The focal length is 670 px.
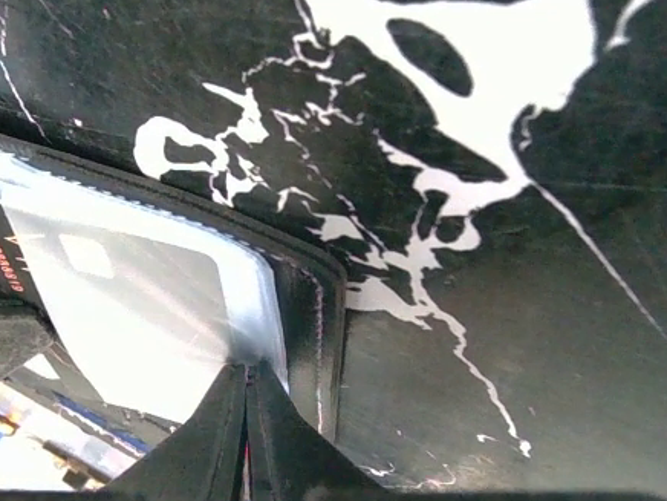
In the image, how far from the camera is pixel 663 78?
57 mm

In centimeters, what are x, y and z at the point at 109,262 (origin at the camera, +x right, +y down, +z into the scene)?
(-4.5, 0.2, 12.8)

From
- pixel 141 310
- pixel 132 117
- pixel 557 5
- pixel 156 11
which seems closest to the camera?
pixel 557 5

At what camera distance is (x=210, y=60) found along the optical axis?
7.9 cm

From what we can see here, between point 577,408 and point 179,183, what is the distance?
0.233ft

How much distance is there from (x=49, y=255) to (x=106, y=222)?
0.024m

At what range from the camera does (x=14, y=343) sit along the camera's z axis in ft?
0.471

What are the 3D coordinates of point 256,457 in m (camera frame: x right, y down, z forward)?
(-0.011, 0.029, 0.090)

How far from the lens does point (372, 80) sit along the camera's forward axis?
0.231ft

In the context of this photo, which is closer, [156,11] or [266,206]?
[156,11]

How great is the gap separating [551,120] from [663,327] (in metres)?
0.032

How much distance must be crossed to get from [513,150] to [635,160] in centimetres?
1.1

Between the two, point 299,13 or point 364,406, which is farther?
point 364,406

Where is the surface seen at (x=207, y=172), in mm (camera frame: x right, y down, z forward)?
(-19, -12, 99)

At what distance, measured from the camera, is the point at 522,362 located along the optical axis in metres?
0.101

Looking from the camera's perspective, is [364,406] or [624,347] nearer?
[624,347]

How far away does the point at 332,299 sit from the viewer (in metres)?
0.110

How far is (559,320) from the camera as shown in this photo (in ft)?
0.292

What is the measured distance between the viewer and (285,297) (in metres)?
0.118

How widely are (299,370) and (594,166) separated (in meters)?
0.086

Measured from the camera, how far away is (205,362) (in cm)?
14.7

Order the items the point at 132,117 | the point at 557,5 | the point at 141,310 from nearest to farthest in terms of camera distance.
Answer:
the point at 557,5 → the point at 132,117 → the point at 141,310

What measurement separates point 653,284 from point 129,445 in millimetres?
380
